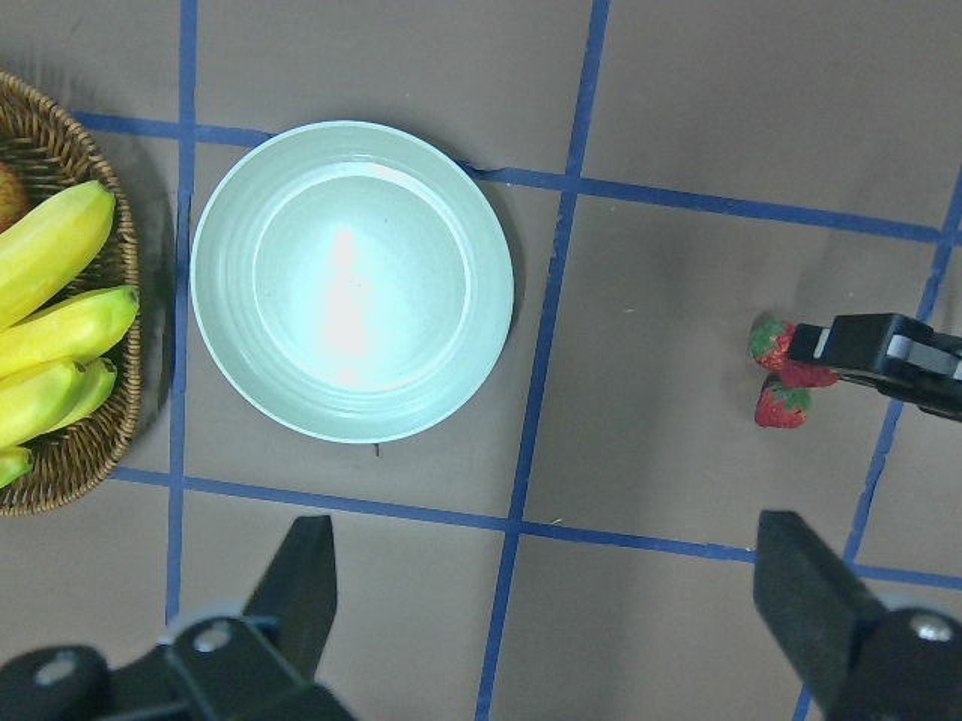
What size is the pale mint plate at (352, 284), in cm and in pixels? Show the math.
Physical size: about 19.5 cm
Edges: (351, 122), (351, 442)
Apparent size = 442 - 122 = 320 px
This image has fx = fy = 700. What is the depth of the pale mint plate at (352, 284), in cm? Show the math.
Depth = focal length * physical size / apparent size = 700 * 19.5 / 320 = 42.7 cm
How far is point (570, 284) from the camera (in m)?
0.448
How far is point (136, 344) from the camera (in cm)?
42.5
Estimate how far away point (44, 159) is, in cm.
42.5
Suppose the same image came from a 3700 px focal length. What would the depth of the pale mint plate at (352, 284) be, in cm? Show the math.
Depth = focal length * physical size / apparent size = 3700 * 19.5 / 320 = 225.5 cm
